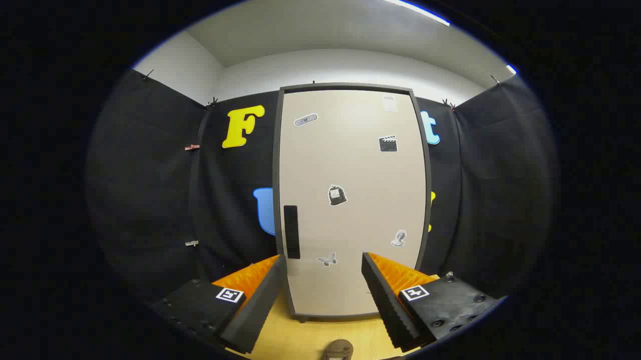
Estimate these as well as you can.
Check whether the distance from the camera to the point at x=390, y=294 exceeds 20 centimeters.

No

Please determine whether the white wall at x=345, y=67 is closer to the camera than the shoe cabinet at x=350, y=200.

No

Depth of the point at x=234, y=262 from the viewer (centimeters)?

Approximately 84.8 centimeters

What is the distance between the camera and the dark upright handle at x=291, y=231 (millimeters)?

Approximately 370 millimeters

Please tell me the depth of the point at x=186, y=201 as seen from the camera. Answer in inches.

Approximately 30.0 inches

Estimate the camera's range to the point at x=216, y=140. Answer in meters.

Approximately 0.853 meters

